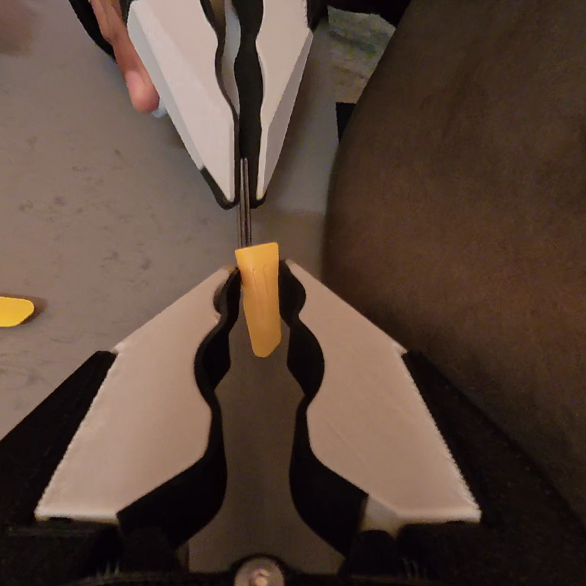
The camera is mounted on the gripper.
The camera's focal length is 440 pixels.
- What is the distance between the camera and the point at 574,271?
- 13.6 cm
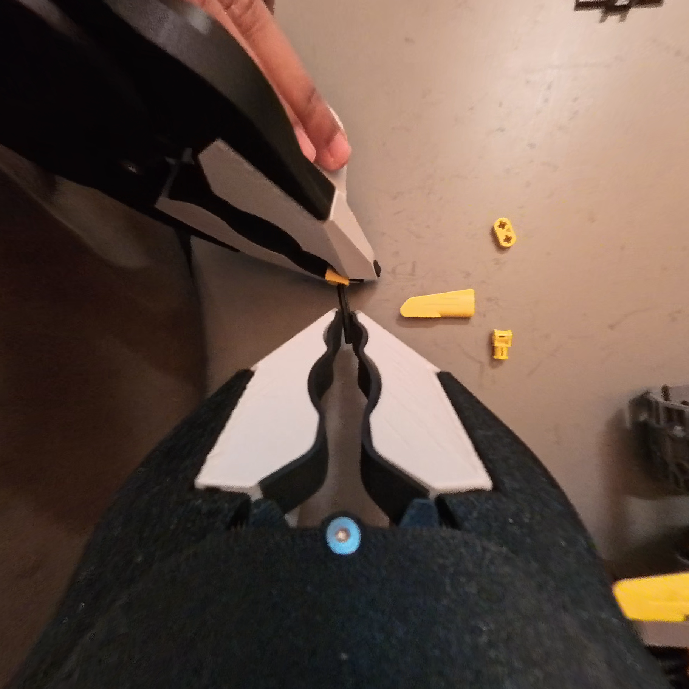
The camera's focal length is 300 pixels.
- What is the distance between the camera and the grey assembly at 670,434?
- 12.6 cm
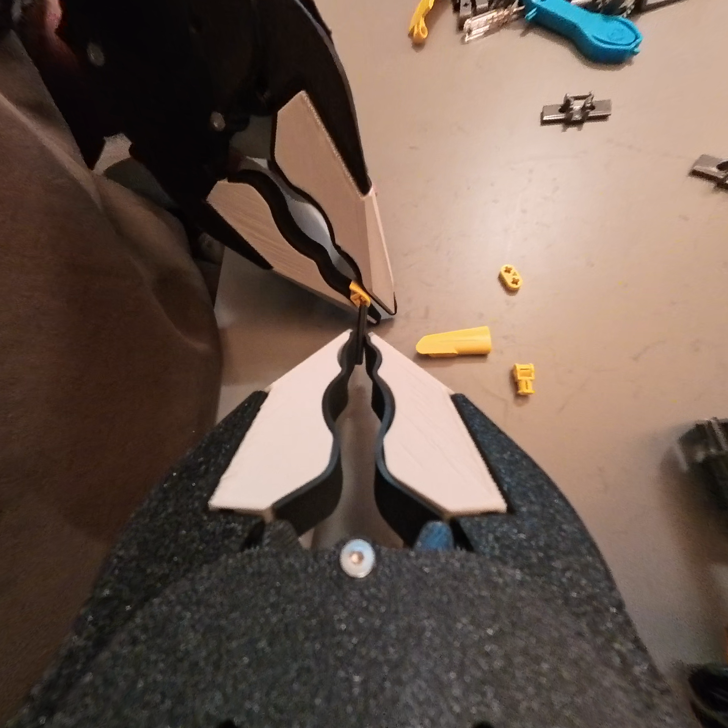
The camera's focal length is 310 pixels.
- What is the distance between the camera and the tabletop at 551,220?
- 17.9 cm
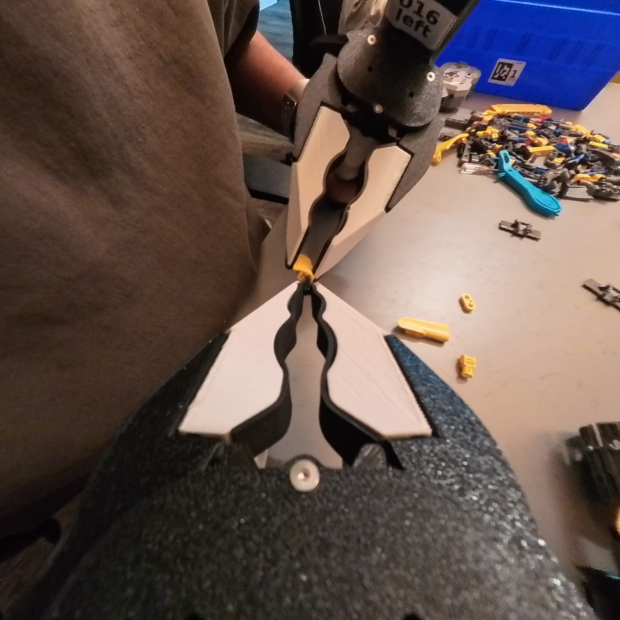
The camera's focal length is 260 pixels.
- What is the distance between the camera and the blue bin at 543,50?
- 38.2 cm
